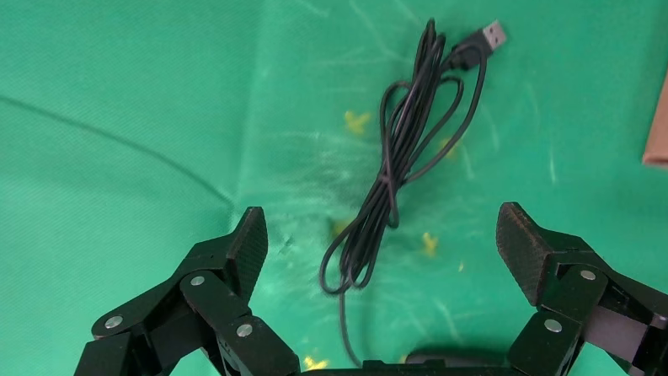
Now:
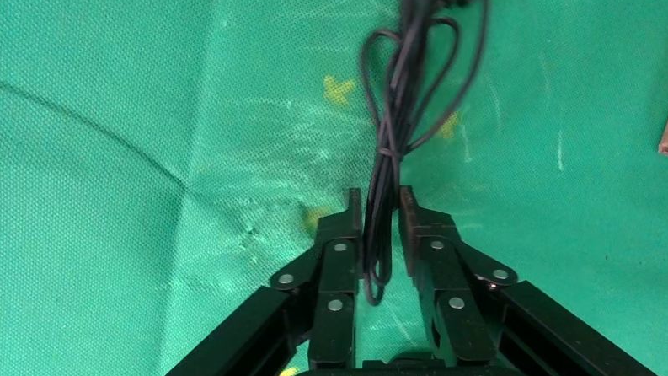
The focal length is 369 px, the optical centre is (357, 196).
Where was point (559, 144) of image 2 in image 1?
[551, 159]
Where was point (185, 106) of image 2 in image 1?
[234, 141]
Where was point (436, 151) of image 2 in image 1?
[442, 169]
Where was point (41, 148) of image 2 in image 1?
[124, 178]
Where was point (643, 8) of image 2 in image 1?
[617, 40]
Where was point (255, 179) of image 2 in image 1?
[291, 198]
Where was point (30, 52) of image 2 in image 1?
[119, 105]
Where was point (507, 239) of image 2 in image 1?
hidden
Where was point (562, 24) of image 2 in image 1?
[546, 58]
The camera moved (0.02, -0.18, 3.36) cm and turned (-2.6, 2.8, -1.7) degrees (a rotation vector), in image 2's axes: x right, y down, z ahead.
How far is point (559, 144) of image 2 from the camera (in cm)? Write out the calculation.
Match in image 1: (551, 159)
Lens distortion: small
With the camera's turn undone = (551, 159) rotated by (2.6, -2.8, 1.7) degrees = (531, 149)
Shift in x = 531 − 559 = -28 px
Pixels from centre = 531 − 357 = 174 px
Depth = (focal length × move right − pixels from centre × move ahead) ÷ shift = (369 × 0.02 − 174 × 3.36) ÷ (-28) = (7.38 − 584.64) ÷ (-28) = -577.26 ÷ (-28) = 20.6 cm
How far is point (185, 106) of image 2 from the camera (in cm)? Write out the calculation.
Match in image 1: (234, 141)
Lens distortion: small
With the camera's turn undone = (234, 141) rotated by (2.6, -2.8, 1.7) degrees = (215, 119)
Shift in x = 215 − 185 = 30 px
Pixels from centre = 215 − 357 = -142 px
Depth = (focal length × move right − pixels from centre × move ahead) ÷ shift = (369 × 0.02 − (-142) × 3.36) ÷ 30 = (7.38 − (-477.12)) ÷ 30 = 484.5 ÷ 30 = 16.1 cm
